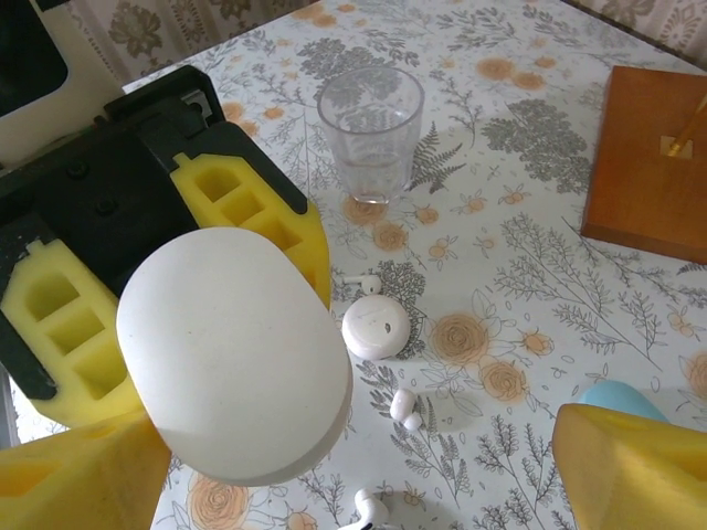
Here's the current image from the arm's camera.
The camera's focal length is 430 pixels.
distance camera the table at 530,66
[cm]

47.4 centimetres

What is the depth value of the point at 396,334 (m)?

0.303 metres

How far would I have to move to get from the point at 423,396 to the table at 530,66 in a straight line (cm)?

38.7 centimetres

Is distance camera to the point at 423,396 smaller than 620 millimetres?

yep

